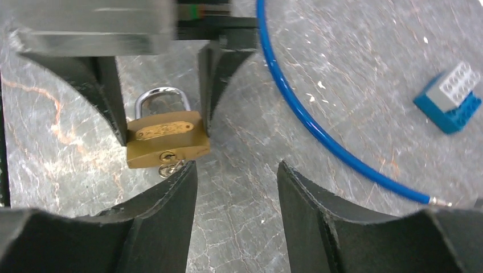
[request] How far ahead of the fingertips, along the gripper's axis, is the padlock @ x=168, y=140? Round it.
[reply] approx. 5 centimeters
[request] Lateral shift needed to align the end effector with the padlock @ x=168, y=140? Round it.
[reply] left: 6 centimeters
